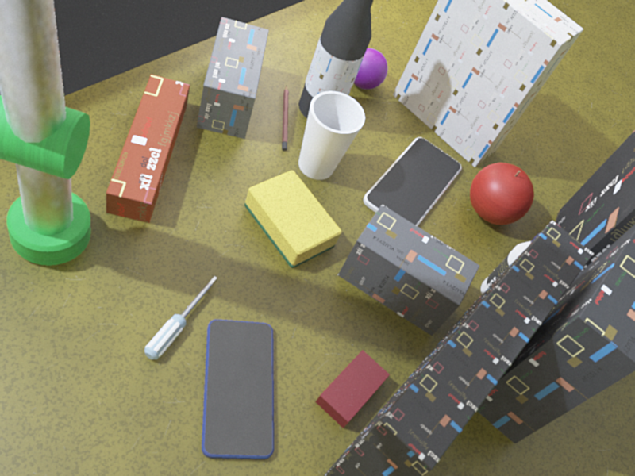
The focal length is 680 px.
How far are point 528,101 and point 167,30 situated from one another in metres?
0.622

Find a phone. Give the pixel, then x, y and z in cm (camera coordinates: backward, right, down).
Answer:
(238, 391), at (-67.9, -7.9, 15.4)

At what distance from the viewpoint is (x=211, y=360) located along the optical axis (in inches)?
27.15

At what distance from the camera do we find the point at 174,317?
2.288 ft

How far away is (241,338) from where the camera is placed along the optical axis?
71.2 centimetres

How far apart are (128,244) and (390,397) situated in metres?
0.330

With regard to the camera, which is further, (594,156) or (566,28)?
(594,156)

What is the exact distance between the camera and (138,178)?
2.466 ft

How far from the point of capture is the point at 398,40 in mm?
1070

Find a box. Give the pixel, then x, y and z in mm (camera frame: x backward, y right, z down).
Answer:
[148, 150], at (-776, -194, -100)

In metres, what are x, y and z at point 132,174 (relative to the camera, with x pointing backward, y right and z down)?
(-0.752, -0.205, -0.070)

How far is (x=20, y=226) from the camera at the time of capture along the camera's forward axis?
0.687 metres

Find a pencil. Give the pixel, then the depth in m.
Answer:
[285, 119], 0.903 m

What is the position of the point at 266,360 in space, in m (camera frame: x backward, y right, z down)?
(-0.705, -0.053, 0.127)

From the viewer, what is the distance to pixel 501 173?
0.857m

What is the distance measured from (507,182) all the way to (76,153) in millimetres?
515

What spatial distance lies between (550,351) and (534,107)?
1.826 feet

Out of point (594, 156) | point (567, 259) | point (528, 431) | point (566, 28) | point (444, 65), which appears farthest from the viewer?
point (594, 156)

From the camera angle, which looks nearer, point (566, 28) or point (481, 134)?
point (566, 28)

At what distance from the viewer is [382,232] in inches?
29.49
